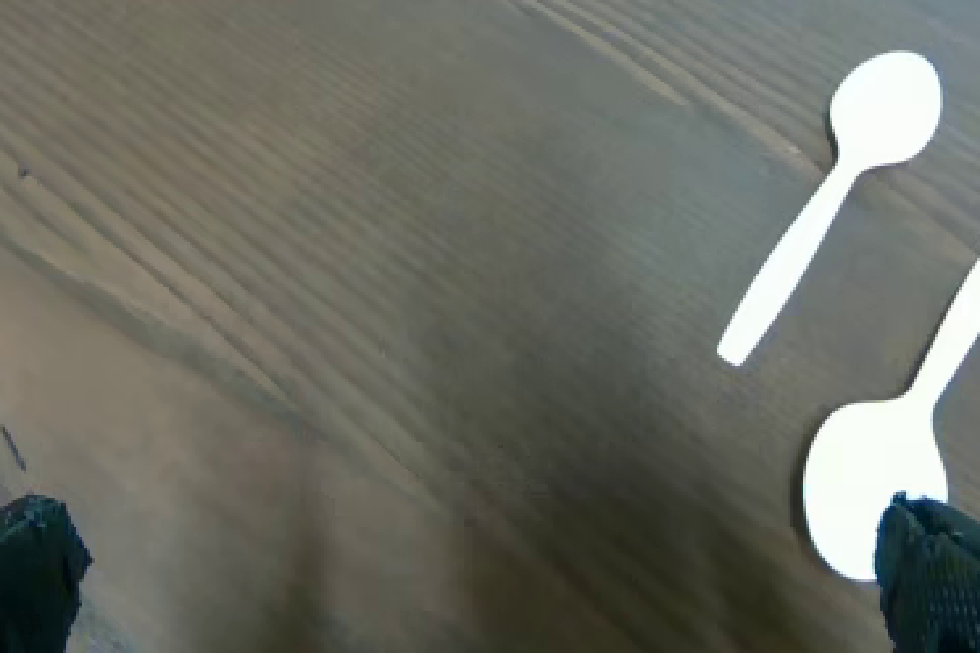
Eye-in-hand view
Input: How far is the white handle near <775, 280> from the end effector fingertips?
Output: about 20.6 cm
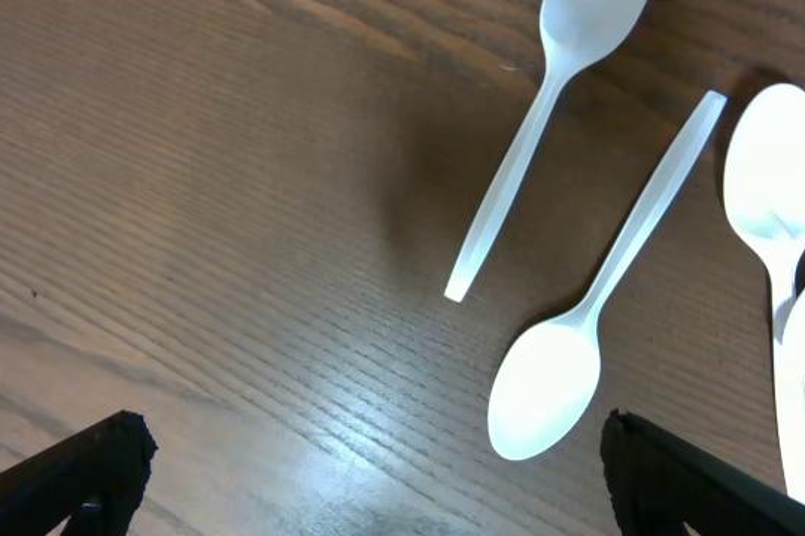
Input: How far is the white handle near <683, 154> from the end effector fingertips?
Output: about 18.0 cm
